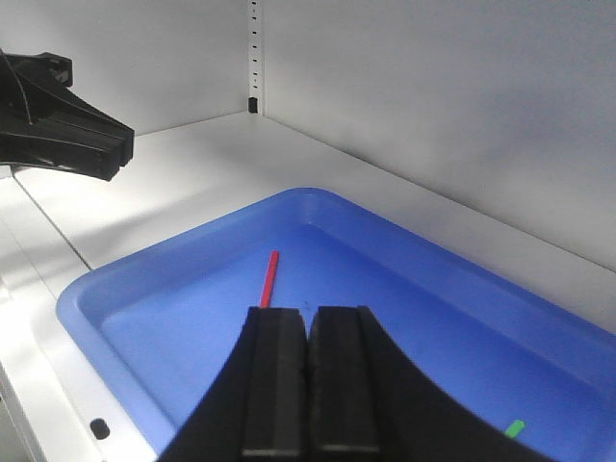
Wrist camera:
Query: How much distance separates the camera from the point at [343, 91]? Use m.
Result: 0.615 m
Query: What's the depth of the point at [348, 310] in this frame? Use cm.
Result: 11.4 cm
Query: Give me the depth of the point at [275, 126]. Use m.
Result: 0.714 m
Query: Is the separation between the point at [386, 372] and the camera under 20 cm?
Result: Yes
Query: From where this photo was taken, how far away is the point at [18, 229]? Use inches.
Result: 17.7 in
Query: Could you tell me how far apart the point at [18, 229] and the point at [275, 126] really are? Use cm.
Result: 37.6 cm
